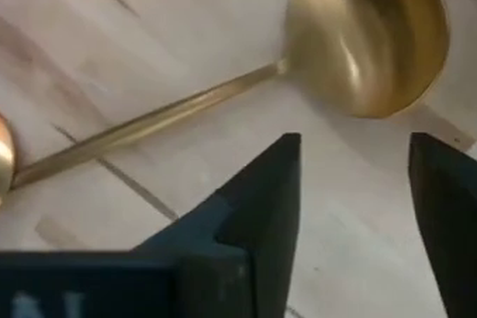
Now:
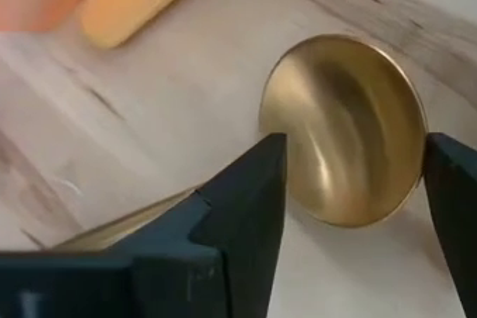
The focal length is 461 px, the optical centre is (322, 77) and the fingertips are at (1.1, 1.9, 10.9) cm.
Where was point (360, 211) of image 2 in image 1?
[384, 104]
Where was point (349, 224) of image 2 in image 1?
[372, 115]
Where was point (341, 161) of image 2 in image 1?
[370, 59]
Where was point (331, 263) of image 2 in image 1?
[352, 150]
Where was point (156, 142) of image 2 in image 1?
[177, 41]
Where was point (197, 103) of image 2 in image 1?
[216, 3]
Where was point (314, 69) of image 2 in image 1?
out of view
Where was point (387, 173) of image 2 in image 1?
[412, 71]
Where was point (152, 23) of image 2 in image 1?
out of view
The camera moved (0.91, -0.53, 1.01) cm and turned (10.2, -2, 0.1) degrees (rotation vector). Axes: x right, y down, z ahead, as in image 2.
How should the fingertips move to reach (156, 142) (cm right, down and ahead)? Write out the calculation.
Match in image 1: (177, 41)
Lens distortion: small
Corrected for the turn = (177, 41) rotated by (-10.2, 2, -0.1) degrees = (194, 123)
Parallax in x = 194 − 156 = 38 px
Pixels from centre = 194 − 322 = -128 px
Depth = (focal length × move right − pixels from centre × move ahead) / parallax = (461 × 0.91 − (-128) × 1.01) / 38 = (419.51 − (-129.28)) / 38 = 548.79 / 38 = 14.4 cm
Right of the camera = (x − centre x) × depth / focal length = (156 − 322) × 14.4 / 461 = -5.2 cm
Down from the camera = (y − centre y) × depth / focal length = (142 − 77) × 14.4 / 461 = 2.0 cm
Offset = (right, down, depth) − fingertips = (-5.2, 2.0, 14.4) − (1.1, 1.9, 10.9) = (-6.3, 0.1, 3.5) cm
Is that point where the fingertips would close? no
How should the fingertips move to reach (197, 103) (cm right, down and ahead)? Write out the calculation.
Match in image 1: (216, 3)
Lens distortion: small
Corrected for the turn = (216, 3) rotated by (-10.2, 2, -0.1) degrees = (234, 86)
Parallax in x = 234 − 197 = 37 px
Pixels from centre = 234 − 322 = -88 px
Depth = (focal length × move right − pixels from centre × move ahead) / parallax = (461 × 0.91 − (-88) × 1.01) / 37 = (419.51 − (-88.88)) / 37 = 508.39 / 37 = 13.7 cm
Right of the camera = (x − centre x) × depth / focal length = (197 − 322) × 13.7 / 461 = -3.7 cm
Down from the camera = (y − centre y) × depth / focal length = (103 − 77) × 13.7 / 461 = 0.8 cm
Offset = (right, down, depth) − fingertips = (-3.7, 0.8, 13.7) − (1.1, 1.9, 10.9) = (-4.8, -1.1, 2.8) cm
Is that point where the fingertips would close? no
